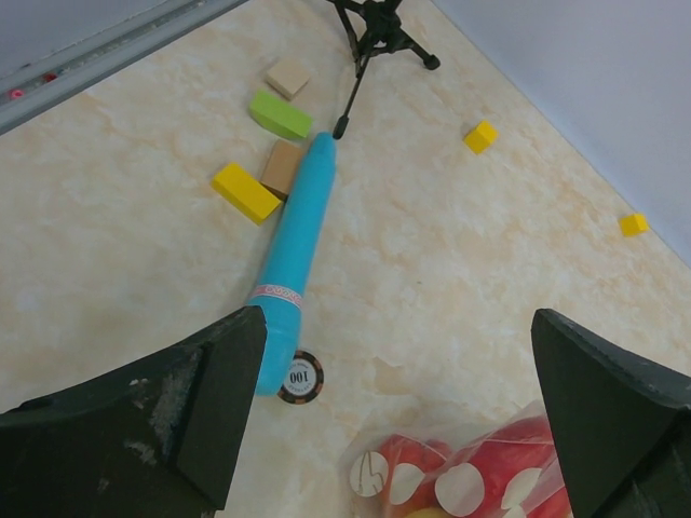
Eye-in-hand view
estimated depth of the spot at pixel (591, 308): 53.0 cm
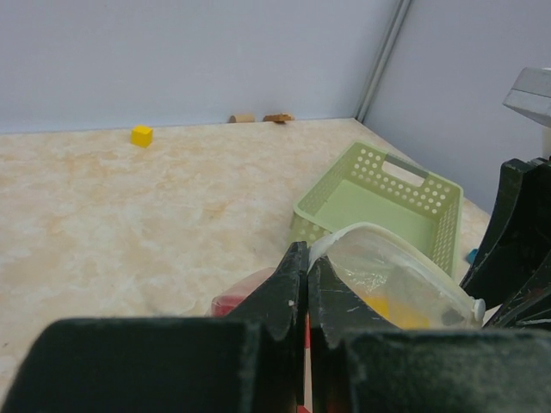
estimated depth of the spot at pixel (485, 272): 24.5 cm
